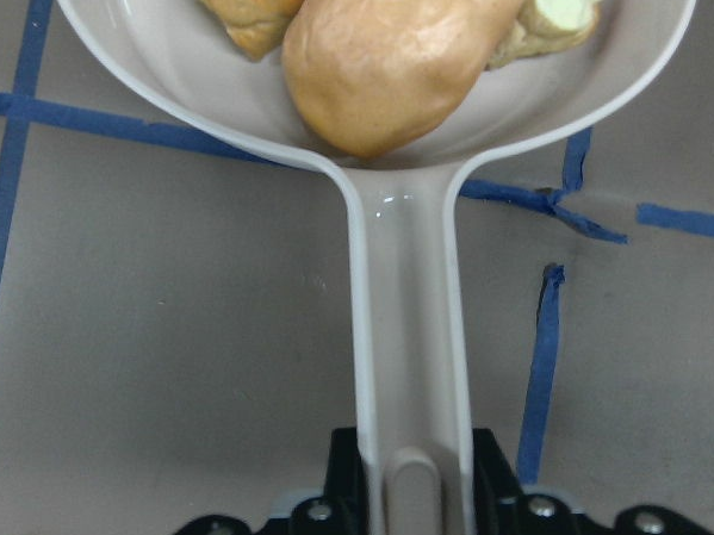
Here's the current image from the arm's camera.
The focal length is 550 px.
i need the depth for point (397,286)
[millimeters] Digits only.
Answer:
150
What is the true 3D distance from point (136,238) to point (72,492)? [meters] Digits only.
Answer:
0.107
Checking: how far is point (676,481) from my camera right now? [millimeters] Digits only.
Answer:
228
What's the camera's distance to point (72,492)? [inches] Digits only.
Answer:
9.0
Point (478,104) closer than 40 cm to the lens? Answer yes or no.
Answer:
yes
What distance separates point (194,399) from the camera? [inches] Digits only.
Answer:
9.1
